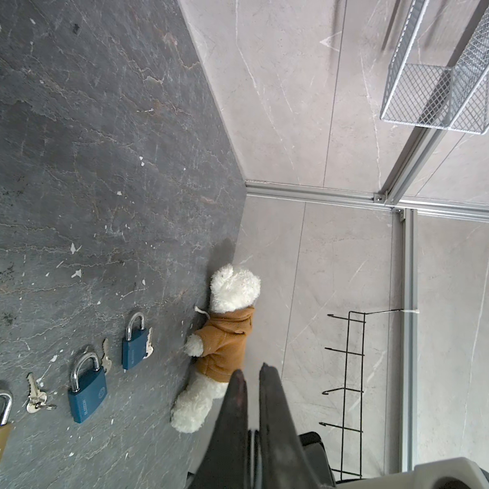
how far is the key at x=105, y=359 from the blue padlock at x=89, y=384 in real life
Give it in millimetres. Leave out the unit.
39
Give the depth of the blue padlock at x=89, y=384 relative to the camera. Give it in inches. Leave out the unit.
10.9
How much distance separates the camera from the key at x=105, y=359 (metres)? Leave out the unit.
0.315
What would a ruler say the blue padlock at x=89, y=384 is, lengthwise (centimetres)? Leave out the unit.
6.4
